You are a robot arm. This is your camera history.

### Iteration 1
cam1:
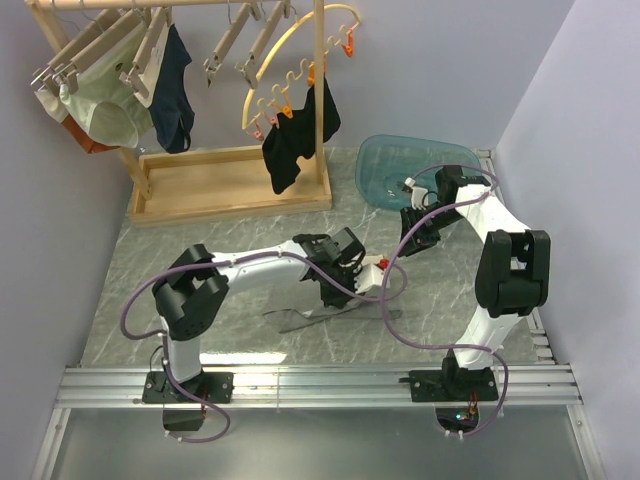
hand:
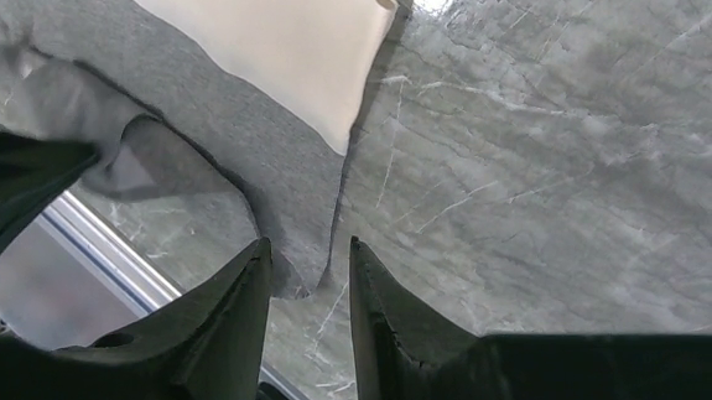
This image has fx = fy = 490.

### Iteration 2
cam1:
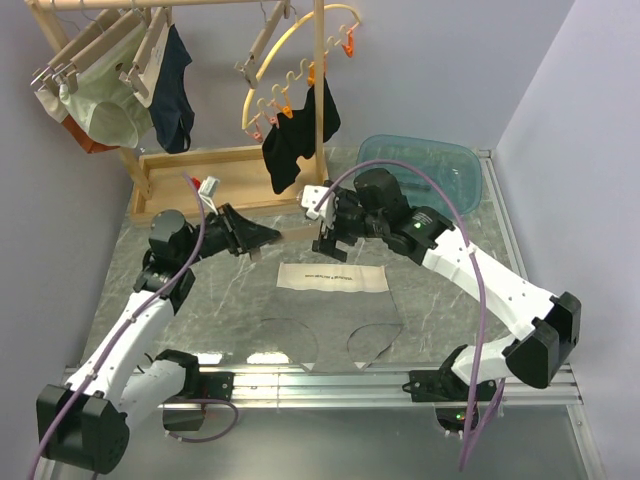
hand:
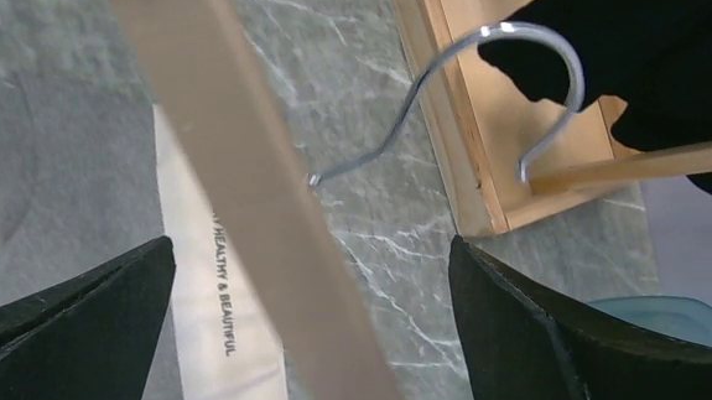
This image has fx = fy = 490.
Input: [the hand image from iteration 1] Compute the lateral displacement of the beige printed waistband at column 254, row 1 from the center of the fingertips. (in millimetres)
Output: 28 mm to the left or so.

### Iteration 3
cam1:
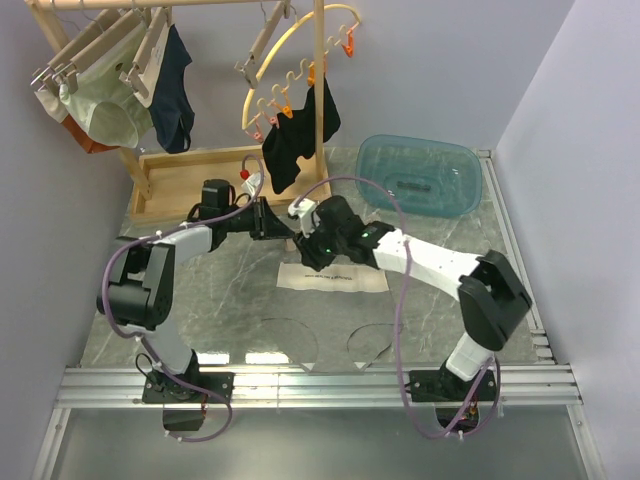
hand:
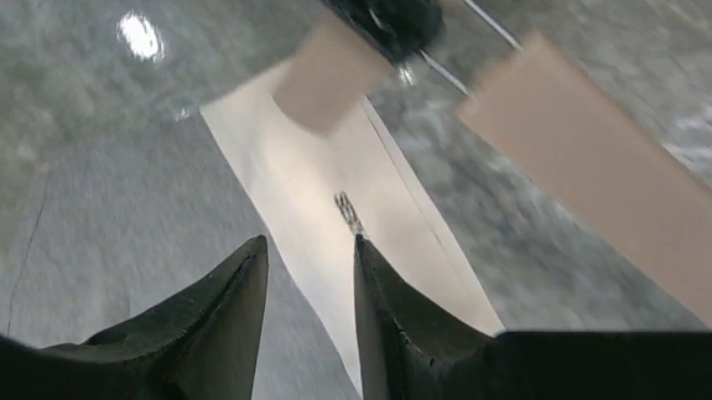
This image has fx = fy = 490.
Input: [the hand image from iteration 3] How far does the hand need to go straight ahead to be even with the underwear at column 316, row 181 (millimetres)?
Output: The underwear at column 316, row 181 is 84 mm ahead.
